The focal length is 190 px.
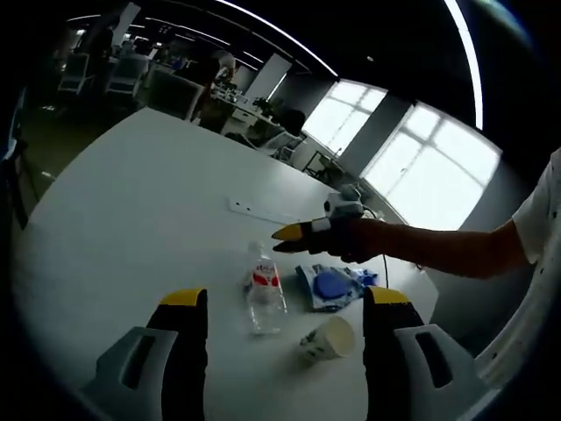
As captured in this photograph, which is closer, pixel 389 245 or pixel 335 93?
pixel 389 245

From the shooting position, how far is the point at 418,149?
2157 millimetres

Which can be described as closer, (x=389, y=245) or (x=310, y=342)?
(x=310, y=342)

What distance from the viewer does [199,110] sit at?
1309mm

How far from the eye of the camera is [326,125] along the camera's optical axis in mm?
3846

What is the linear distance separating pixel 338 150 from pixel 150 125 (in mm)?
3328

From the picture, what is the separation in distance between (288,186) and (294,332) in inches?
25.93

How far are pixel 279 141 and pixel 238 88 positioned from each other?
4764mm

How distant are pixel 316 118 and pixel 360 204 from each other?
4484 mm

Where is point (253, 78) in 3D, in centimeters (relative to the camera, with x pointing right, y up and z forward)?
(-98.0, 407.0, 467.0)

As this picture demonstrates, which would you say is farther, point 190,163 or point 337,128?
point 337,128

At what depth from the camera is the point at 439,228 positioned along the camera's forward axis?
1734mm

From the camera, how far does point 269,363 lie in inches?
8.02

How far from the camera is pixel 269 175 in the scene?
31.90 inches

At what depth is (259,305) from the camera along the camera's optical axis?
0.822 ft

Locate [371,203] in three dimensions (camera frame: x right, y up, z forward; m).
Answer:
(1.309, 0.078, 2.603)

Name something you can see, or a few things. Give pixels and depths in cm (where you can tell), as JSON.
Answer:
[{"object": "white table", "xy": [131, 219], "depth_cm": 24.5}, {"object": "paper cup", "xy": [333, 335], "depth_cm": 22.3}, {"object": "blue packet", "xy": [331, 285], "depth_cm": 42.2}, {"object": "white power strip", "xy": [254, 210], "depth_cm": 51.8}, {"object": "clear water bottle", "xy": [265, 294]}]

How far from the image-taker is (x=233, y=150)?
0.812 meters
